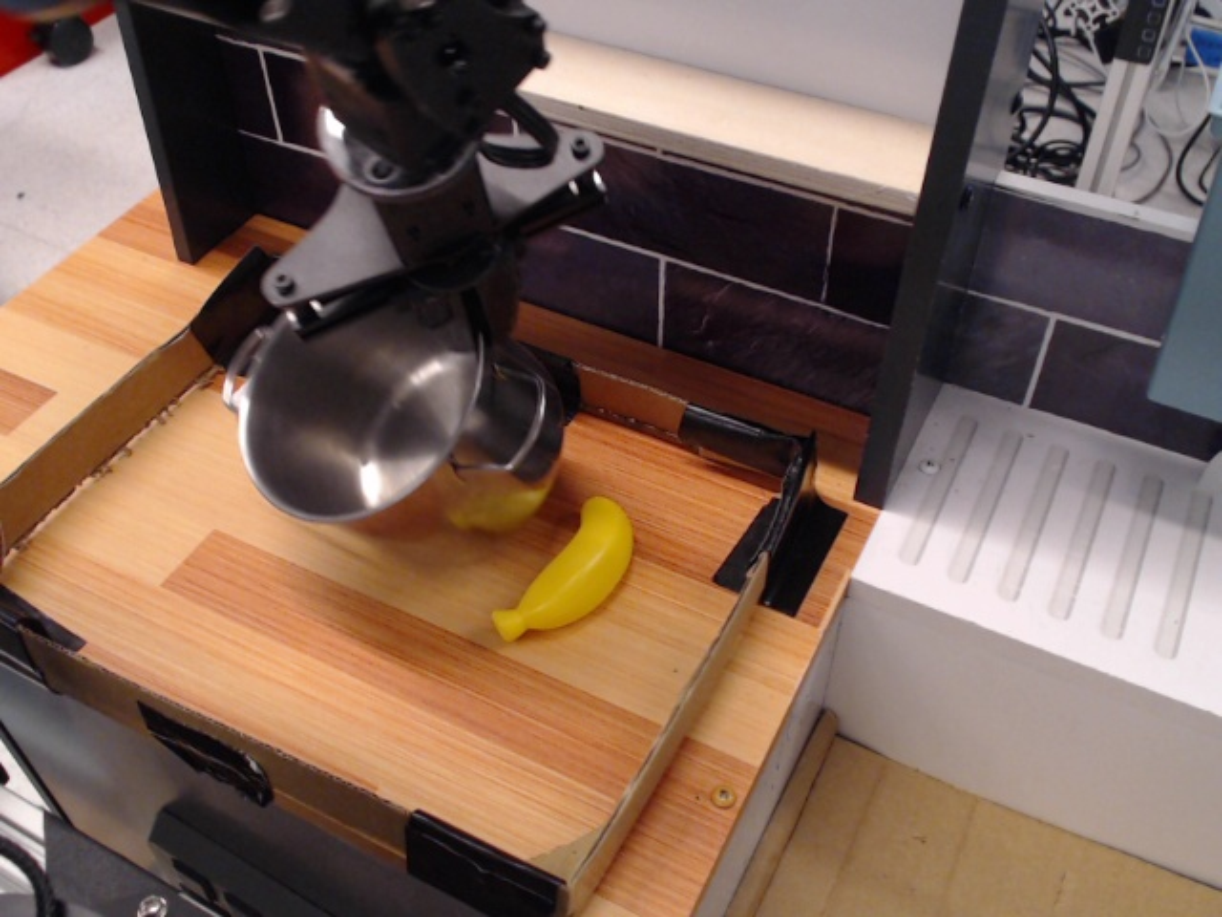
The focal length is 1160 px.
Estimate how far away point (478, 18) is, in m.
0.240
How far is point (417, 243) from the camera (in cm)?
31.2
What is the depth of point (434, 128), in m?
0.267
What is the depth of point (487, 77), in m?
0.257
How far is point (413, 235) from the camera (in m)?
0.308
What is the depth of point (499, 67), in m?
0.259
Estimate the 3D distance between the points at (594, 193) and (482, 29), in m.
0.105
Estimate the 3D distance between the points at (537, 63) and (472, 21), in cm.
3.7
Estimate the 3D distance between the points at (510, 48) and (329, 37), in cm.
5.7
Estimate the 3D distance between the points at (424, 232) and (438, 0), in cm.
9.4
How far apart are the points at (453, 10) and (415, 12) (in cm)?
1.2
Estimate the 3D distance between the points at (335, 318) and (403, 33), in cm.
13.4
